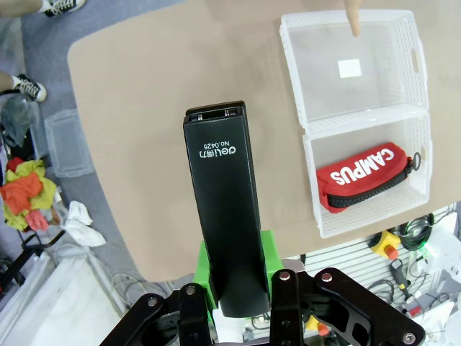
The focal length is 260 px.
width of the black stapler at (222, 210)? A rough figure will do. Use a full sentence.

The black stapler at (222, 210) is roughly 27 millimeters across.

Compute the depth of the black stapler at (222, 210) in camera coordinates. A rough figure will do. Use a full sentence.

Relative to the camera, the black stapler at (222, 210) sits at a depth of 116 millimeters.

